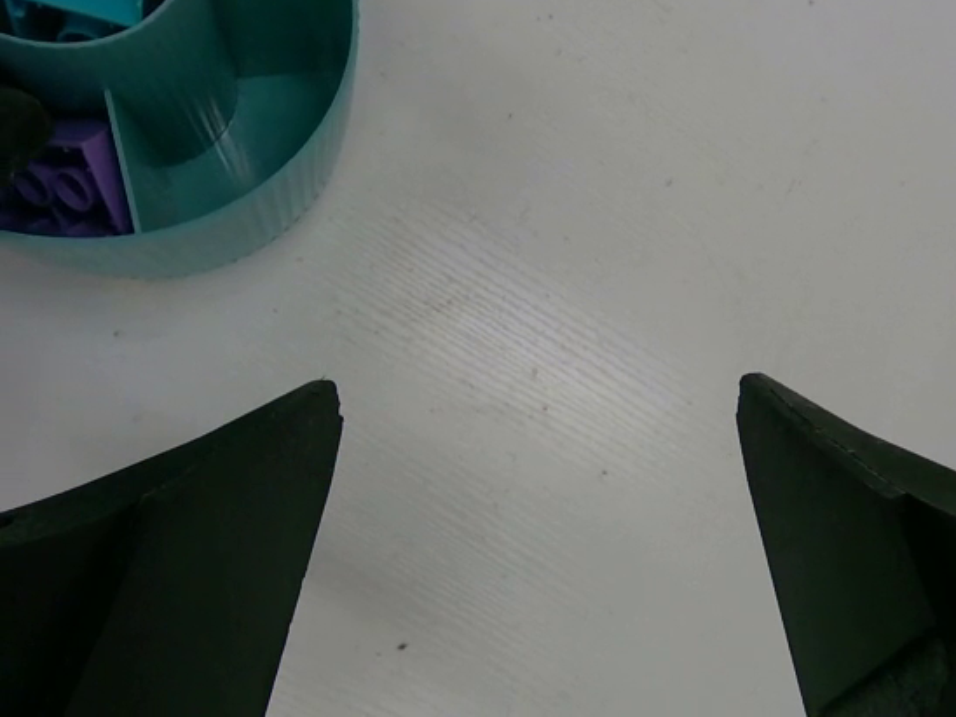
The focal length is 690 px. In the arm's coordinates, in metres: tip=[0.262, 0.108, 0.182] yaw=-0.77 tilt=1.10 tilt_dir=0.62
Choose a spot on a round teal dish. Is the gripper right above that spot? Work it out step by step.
Round teal dish: at (222, 96)
Going straight down, the gripper lands at: (429, 415)
Offset right in the image ≈ -0.085 m
Offset up in the image ≈ 0.112 m
Image right, in the arm's axes = (cos(yaw), sin(yaw)) = (cos(-0.77), sin(-0.77)) = (0.718, -0.696)
Image up, in the arm's axes = (-sin(yaw), cos(yaw)) = (0.696, 0.718)
Move = offset right × image right + offset up × image up = -0.085 × (0.718, -0.696) + 0.112 × (0.696, 0.718) = (0.017, 0.140) m
Target = tip + move = (0.262, 0.108) + (0.017, 0.140) = (0.279, 0.248) m
Distance to move = √(0.017² + 0.140²) = 0.141 m
Lined up (within 0.02 m)? 0.141 ≥ 0.02, so no
